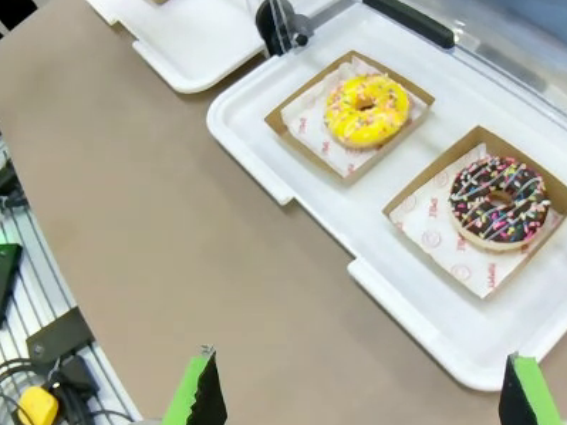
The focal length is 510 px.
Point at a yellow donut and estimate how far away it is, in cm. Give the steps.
Pixel: (368, 108)
Edges: (326, 111), (408, 111)
Size in pixels = 408 - 326 = 82 px
Real size ~ 9.0 cm
Distance = focal length * real size / size in pixels = 510 * 9.0 / 82 = 56.0 cm
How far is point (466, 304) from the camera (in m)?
0.45
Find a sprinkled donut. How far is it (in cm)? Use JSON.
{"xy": [498, 196], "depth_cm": 45.8}
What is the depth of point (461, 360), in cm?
40.8
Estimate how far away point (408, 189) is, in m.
0.49
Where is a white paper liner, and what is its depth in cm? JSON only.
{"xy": [422, 218], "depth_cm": 49.7}
